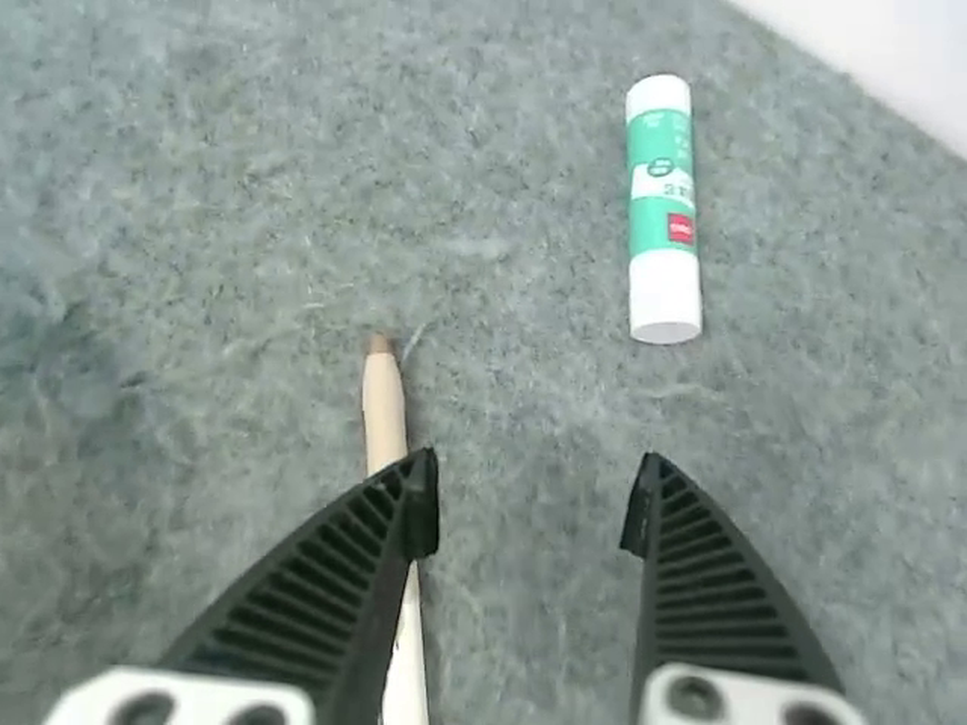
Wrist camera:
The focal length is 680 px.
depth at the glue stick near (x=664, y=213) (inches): 8.0
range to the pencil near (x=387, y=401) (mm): 182
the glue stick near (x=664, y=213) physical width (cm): 2.0
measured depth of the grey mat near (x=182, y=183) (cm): 20.1
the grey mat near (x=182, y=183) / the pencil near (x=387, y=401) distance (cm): 9.1
